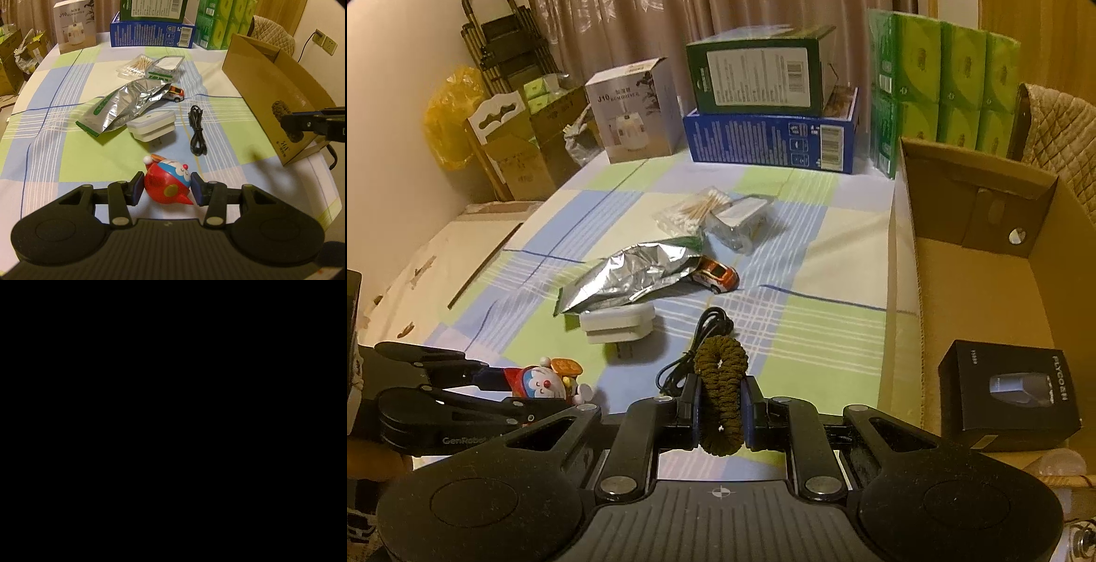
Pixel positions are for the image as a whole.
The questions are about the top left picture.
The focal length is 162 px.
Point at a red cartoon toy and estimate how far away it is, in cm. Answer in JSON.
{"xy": [167, 184], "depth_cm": 13.0}
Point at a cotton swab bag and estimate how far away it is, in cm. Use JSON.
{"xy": [137, 66], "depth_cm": 36.9}
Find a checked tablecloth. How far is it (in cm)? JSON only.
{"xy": [54, 133], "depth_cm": 24.0}
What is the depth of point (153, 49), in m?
0.47
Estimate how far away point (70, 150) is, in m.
0.23
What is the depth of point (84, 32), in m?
0.39
